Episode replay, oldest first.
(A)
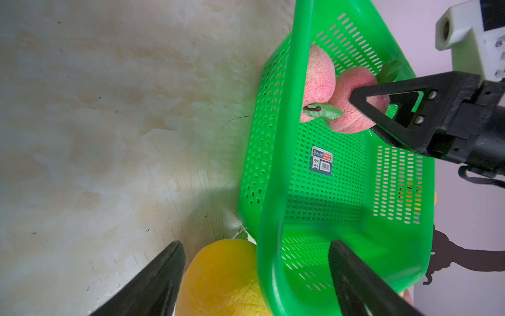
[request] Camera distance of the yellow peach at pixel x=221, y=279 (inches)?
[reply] The distance between the lens and the yellow peach at pixel x=221, y=279 is 4.7 inches.
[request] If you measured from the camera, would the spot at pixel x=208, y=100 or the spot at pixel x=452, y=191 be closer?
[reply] Between the spot at pixel x=208, y=100 and the spot at pixel x=452, y=191, the one closer to the camera is the spot at pixel x=208, y=100.
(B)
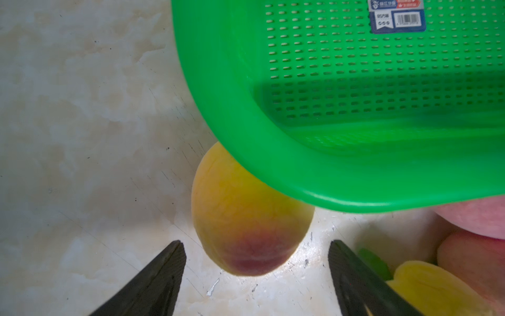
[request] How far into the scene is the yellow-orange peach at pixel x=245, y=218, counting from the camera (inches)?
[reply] The distance between the lens and the yellow-orange peach at pixel x=245, y=218 is 3.1 inches.
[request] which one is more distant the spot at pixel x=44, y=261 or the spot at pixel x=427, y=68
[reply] When the spot at pixel x=44, y=261 and the spot at pixel x=427, y=68 are compared by camera distance, the farther is the spot at pixel x=427, y=68.
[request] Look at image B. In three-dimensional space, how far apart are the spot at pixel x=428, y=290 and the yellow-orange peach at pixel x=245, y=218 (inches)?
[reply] From the spot at pixel x=428, y=290 to the yellow-orange peach at pixel x=245, y=218 it is 5.3 inches.
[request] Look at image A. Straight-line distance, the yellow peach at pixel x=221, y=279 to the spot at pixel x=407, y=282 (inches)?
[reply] The distance from the yellow peach at pixel x=221, y=279 to the spot at pixel x=407, y=282 is 9.0 inches.
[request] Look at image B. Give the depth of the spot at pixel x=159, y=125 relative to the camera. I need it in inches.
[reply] The spot at pixel x=159, y=125 appears at a camera distance of 5.7 inches.
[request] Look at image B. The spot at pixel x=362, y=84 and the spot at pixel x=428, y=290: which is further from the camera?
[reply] When the spot at pixel x=362, y=84 and the spot at pixel x=428, y=290 are compared by camera distance, the farther is the spot at pixel x=362, y=84.
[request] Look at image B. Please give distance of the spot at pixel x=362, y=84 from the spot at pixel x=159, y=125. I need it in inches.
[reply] The segment joining the spot at pixel x=362, y=84 and the spot at pixel x=159, y=125 has a length of 7.0 inches.
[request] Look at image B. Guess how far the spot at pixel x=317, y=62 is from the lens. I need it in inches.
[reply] The image puts the spot at pixel x=317, y=62 at a depth of 6.0 inches.
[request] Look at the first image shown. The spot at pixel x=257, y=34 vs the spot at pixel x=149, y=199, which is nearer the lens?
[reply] The nearer to the camera, of the spot at pixel x=257, y=34 and the spot at pixel x=149, y=199, is the spot at pixel x=149, y=199.
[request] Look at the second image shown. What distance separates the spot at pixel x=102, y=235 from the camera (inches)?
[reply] From where the picture was taken, the spot at pixel x=102, y=235 is about 5.5 inches away.
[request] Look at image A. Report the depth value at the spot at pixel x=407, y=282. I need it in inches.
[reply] The depth of the spot at pixel x=407, y=282 is 8.2 inches.
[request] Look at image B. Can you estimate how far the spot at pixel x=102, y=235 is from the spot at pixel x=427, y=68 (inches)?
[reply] From the spot at pixel x=427, y=68 to the spot at pixel x=102, y=235 it is 12.3 inches.
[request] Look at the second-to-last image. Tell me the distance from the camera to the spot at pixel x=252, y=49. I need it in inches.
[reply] The spot at pixel x=252, y=49 appears at a camera distance of 8.1 inches.
